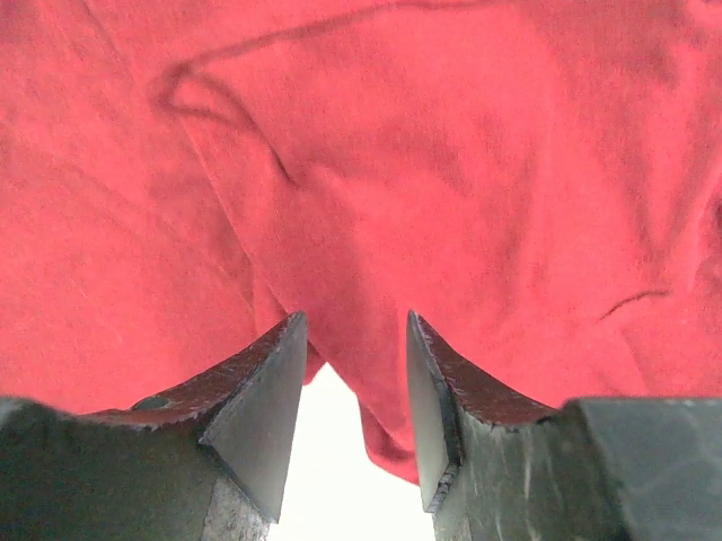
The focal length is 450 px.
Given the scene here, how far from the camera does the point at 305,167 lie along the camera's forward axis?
0.167 metres

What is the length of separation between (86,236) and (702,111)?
247mm

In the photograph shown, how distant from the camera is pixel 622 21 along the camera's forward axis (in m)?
0.159

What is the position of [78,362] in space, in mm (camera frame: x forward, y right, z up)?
(189, -126, -41)

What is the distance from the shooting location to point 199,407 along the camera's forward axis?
72 millimetres

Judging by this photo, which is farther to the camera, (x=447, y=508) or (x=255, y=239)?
(x=255, y=239)

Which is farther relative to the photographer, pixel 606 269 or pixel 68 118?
pixel 606 269

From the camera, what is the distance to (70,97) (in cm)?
14.9

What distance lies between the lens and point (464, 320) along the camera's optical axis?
0.664 feet

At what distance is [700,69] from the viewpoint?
0.169 m

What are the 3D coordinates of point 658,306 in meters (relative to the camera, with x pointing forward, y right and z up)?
(0.212, 0.139, -0.018)

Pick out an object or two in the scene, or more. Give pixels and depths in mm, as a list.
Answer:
- red cloth [395,147]: 168 mm

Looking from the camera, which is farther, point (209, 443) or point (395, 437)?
point (395, 437)

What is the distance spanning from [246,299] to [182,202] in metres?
0.047

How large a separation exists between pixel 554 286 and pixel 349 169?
4.22 inches

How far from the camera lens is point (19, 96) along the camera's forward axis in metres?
0.147

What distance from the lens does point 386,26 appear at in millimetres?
151

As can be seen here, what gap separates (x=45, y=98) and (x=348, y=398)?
0.168m
